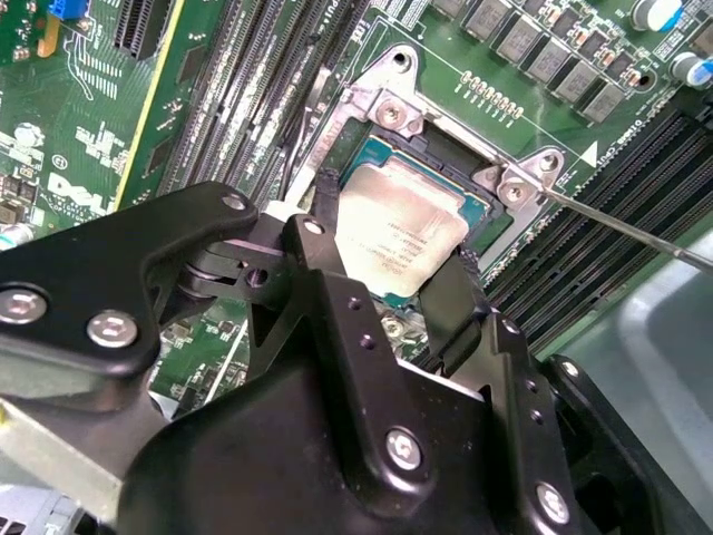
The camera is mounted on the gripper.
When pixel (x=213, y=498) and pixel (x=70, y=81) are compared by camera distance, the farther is pixel (x=70, y=81).
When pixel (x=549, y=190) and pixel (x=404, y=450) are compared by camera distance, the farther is pixel (x=549, y=190).
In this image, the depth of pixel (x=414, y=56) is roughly 0.123 metres.
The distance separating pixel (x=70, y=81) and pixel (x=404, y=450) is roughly 0.146 metres.
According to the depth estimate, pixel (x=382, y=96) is 0.125 metres from the camera.
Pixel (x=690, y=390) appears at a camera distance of 0.134 metres.
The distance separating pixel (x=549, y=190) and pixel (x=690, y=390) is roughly 0.075 metres.
